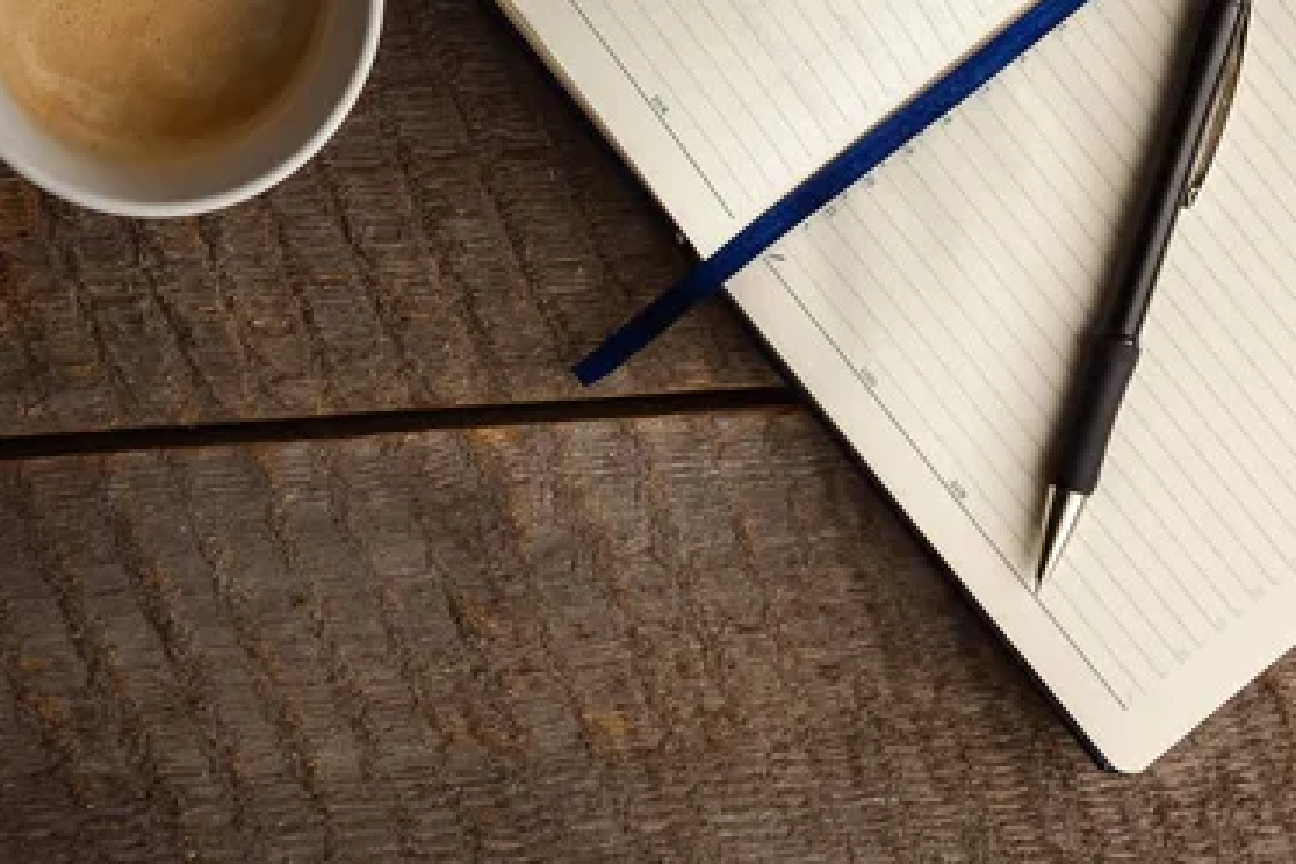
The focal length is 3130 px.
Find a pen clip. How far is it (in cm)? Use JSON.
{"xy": [1221, 102], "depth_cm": 60.5}
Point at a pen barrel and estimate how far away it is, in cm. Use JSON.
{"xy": [1172, 165], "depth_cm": 60.1}
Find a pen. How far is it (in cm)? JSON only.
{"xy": [1154, 235], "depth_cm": 60.1}
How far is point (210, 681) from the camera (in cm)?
61.5
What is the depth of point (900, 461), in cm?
60.9
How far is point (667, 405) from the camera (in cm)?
61.9
